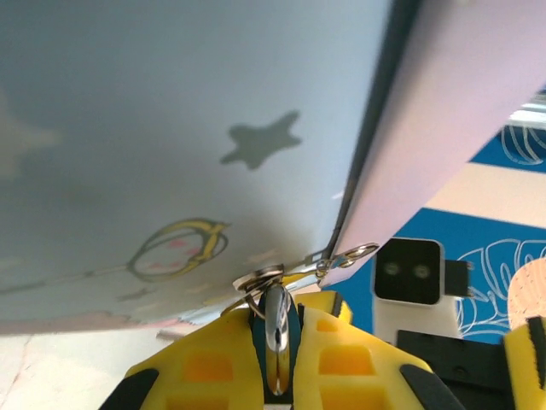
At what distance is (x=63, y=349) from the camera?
0.531ft

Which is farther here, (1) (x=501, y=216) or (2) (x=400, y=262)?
(1) (x=501, y=216)

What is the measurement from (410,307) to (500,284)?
19.72 inches

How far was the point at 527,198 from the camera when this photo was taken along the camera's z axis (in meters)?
0.631

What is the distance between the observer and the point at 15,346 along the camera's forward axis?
135mm

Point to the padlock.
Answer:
(277, 336)

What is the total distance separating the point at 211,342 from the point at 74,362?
0.467 feet

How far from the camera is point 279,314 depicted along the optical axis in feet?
0.224

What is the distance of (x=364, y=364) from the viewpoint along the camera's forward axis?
0.222ft

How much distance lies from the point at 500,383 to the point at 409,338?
0.044m

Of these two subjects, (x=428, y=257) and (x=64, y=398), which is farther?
(x=428, y=257)

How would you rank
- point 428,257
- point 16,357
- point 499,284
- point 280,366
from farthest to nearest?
point 499,284 > point 428,257 > point 16,357 > point 280,366

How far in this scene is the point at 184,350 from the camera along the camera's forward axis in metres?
0.070

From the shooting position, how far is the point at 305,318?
0.277 feet

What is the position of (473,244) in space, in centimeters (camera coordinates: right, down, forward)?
(36.9, 7.4, 61.2)

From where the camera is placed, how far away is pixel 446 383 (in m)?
0.170

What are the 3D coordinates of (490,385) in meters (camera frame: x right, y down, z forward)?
(0.105, 0.088, 0.161)

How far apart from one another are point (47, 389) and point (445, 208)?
0.657m
